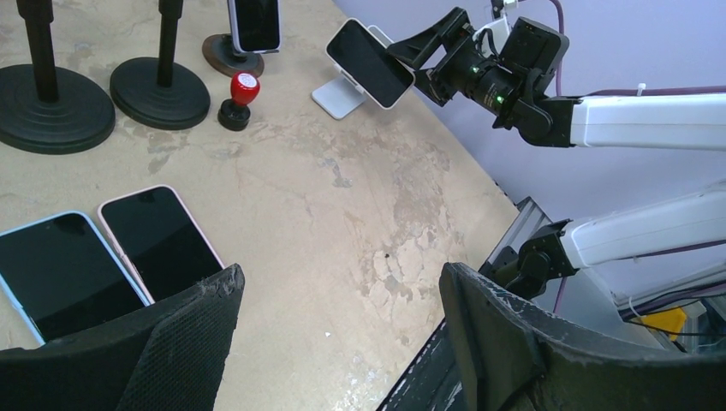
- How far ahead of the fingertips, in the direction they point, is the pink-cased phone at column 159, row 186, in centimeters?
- About 20 centimeters along the axis.
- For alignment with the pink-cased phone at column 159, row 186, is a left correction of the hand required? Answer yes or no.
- yes
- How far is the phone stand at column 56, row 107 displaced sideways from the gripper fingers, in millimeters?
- That's 313 millimeters to the left.
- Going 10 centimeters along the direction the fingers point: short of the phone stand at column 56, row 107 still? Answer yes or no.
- yes
